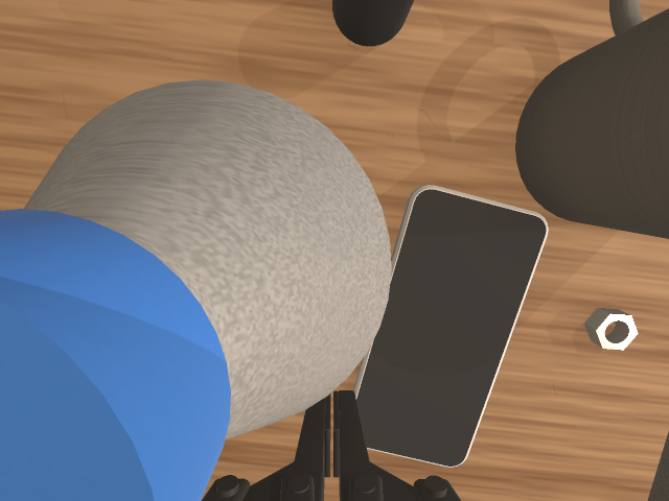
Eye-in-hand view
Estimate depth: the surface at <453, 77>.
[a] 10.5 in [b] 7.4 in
[b] 7.4 in
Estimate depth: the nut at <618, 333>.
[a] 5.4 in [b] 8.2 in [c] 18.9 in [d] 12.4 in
[b] 8.2 in
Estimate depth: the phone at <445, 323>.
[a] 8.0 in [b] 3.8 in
[a] 8.0 in
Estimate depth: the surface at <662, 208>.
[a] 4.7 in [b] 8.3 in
[a] 4.7 in
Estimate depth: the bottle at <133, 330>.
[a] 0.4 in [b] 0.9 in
[b] 0.9 in
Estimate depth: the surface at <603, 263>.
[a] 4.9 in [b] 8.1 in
[b] 8.1 in
